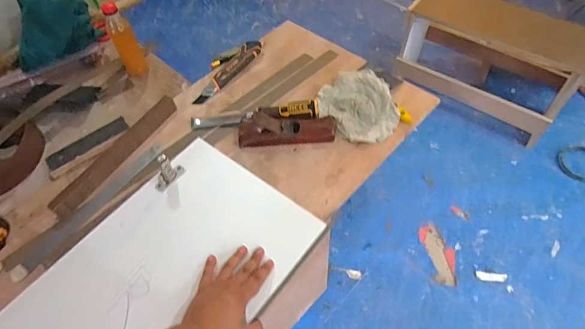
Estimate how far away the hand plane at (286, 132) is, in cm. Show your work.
Opposite edges: (238, 131), (334, 125)
Real span ~ 19.4 cm
Apparent span = sqrt((334 - 238)**2 + (131 - 125)**2) = 96 px
Focal length ~ 380 px
Distance from the camera = focal length * real span / apparent span = 380 * 19.4 / 96 = 76.8 cm
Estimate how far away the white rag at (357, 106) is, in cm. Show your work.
Opposite edges: (317, 111), (399, 112)
Real span ~ 17.2 cm
Apparent span = sqrt((399 - 317)**2 + (112 - 111)**2) = 82 px
Distance from the camera = focal length * real span / apparent span = 380 * 17.2 / 82 = 79.7 cm
